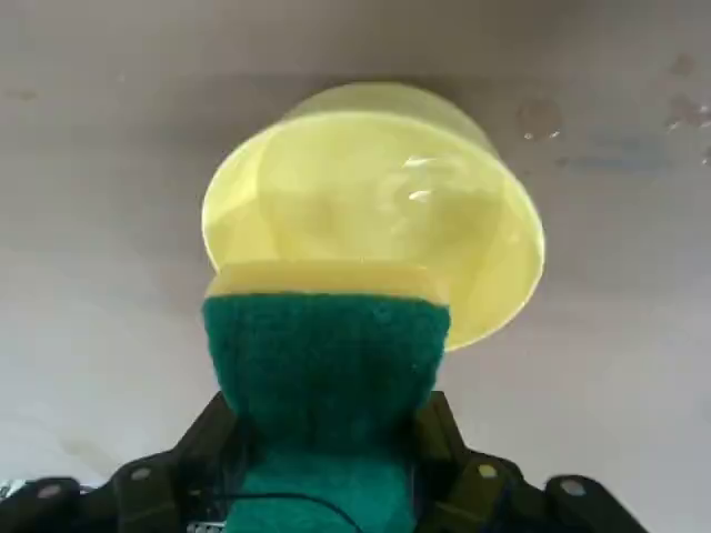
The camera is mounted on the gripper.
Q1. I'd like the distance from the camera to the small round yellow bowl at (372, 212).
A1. Roughly 0.181 meters

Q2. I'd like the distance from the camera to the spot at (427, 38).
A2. Roughly 0.139 meters

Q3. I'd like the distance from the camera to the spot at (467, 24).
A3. Roughly 0.134 meters

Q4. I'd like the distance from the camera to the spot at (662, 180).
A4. Roughly 0.164 meters

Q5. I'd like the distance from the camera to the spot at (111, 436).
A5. Roughly 0.499 meters

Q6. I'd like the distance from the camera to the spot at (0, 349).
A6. Roughly 0.361 meters

